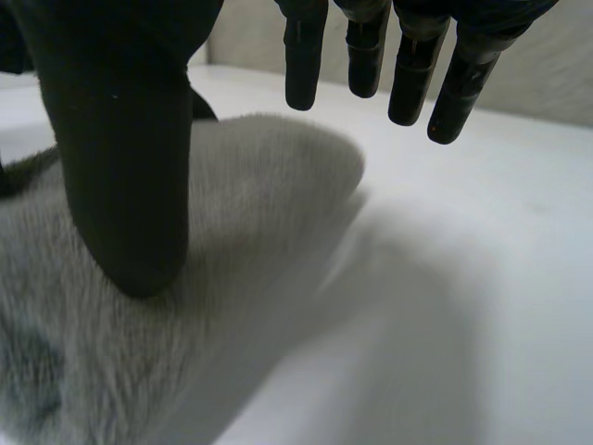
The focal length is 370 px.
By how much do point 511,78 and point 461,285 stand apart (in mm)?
474

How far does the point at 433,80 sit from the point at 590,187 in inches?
13.78

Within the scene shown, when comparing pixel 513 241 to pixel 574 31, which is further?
pixel 574 31

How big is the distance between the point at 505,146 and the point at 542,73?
7.70 inches

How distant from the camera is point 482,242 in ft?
0.81

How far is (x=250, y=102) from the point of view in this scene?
603mm

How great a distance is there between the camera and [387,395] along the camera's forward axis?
156 mm

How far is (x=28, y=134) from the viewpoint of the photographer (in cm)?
46.0

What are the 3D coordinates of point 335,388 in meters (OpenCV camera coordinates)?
(0.019, 0.074, 0.159)

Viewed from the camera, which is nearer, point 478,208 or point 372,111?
point 478,208

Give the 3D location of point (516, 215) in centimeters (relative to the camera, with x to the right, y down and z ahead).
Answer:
(17.1, -0.3, 27.8)

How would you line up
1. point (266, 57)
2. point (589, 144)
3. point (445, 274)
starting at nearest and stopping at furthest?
point (445, 274), point (589, 144), point (266, 57)

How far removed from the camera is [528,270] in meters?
0.22

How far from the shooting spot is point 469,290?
0.21 metres

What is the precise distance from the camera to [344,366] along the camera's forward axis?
0.552 feet

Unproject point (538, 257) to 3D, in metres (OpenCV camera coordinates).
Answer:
(0.159, 0.025, 0.235)

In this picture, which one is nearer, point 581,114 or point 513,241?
point 513,241

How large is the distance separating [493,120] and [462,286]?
408mm

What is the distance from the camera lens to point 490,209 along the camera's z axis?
28.4cm

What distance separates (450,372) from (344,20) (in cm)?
66.4

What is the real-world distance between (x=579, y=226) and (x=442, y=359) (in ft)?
0.60

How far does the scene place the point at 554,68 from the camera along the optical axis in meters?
0.51

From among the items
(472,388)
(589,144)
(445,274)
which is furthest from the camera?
(589,144)
